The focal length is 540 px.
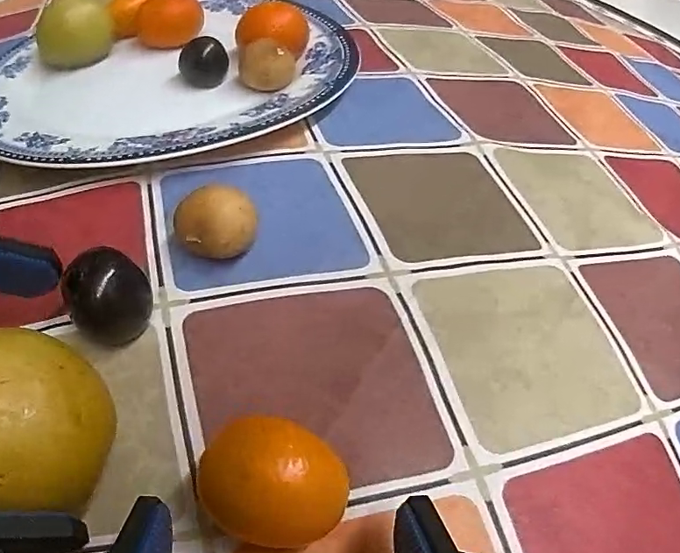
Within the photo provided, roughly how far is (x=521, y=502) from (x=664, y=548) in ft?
0.177

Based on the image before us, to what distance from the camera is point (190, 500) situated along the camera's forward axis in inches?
4.98

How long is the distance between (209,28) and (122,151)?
157 mm

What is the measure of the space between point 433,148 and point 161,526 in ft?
0.659

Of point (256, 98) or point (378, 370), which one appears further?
point (256, 98)

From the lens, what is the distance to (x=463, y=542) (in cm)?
12.7

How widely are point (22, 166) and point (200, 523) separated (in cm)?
18.5

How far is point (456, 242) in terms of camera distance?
20.3 centimetres

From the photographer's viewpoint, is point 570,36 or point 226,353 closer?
point 226,353

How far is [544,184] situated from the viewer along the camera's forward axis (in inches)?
9.45

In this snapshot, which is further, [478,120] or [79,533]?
[478,120]

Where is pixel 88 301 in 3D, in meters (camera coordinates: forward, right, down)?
(0.142, -0.071, 0.005)

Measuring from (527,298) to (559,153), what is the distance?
0.114 m

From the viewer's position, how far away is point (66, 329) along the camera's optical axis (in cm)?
15.8

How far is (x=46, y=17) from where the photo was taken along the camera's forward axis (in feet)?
0.839

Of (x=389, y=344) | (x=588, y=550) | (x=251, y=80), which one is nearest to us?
(x=588, y=550)

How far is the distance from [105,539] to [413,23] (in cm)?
37.0

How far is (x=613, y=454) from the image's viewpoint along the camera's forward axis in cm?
15.0

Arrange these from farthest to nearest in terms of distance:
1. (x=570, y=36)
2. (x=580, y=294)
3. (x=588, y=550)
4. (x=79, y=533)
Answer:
(x=570, y=36)
(x=580, y=294)
(x=588, y=550)
(x=79, y=533)

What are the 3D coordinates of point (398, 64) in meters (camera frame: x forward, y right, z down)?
(0.306, 0.037, -0.128)

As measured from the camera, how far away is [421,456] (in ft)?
0.470

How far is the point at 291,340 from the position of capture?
0.165 m

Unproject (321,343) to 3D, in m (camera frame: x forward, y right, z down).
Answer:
(0.165, -0.006, 0.021)
